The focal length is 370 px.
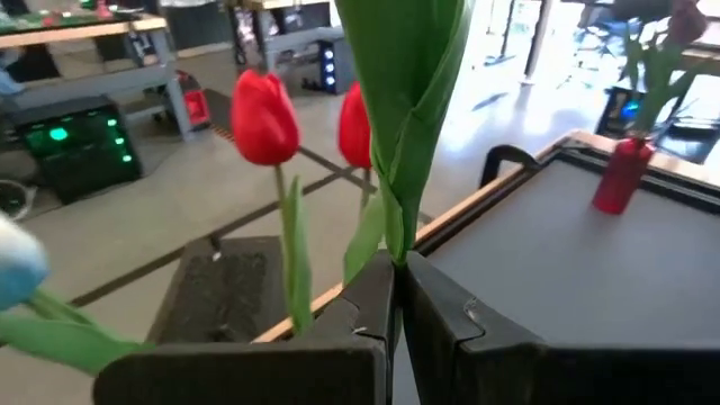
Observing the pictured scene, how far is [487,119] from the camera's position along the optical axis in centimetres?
303.2

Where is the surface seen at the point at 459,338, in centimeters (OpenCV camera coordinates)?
(1.6, 2.1, 5.9)

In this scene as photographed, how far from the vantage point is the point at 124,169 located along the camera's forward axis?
7.339ft

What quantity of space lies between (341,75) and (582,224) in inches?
122.34

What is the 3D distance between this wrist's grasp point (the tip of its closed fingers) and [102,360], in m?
0.113

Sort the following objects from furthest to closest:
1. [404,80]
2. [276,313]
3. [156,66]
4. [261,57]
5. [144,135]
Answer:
[261,57] → [144,135] → [156,66] → [276,313] → [404,80]

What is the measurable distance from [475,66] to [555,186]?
3977 mm

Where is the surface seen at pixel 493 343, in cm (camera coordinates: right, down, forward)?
(2.0, 2.2, 5.7)

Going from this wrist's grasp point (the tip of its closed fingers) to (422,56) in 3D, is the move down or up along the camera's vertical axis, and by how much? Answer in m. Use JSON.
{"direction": "up", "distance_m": 0.051}

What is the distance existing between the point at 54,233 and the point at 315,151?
1533mm

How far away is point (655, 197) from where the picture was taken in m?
0.649

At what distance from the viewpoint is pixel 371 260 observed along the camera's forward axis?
9.7 centimetres

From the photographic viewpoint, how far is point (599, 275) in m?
0.500

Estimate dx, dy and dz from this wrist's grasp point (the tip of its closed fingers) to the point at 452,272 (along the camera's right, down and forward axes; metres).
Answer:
(0.114, 0.074, 0.397)

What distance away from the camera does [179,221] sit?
1.939 m

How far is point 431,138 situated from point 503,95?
381.4 centimetres

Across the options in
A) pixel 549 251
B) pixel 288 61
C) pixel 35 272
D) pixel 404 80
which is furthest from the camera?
pixel 288 61

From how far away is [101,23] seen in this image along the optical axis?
79.52 inches

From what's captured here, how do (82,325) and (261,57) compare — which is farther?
(261,57)

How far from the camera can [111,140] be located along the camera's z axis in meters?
2.135

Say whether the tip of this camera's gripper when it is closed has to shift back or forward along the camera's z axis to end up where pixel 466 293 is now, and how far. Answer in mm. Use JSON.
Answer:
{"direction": "back", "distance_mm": 33}

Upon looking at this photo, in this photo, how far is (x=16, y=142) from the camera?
87.24 inches

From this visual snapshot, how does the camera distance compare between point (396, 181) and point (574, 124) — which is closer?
point (396, 181)

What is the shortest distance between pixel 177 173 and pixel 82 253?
749 mm

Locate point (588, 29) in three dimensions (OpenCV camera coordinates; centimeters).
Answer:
(231.4, -180.9, 370.1)

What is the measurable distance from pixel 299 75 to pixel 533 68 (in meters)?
2.401

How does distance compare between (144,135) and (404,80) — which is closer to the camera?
(404,80)
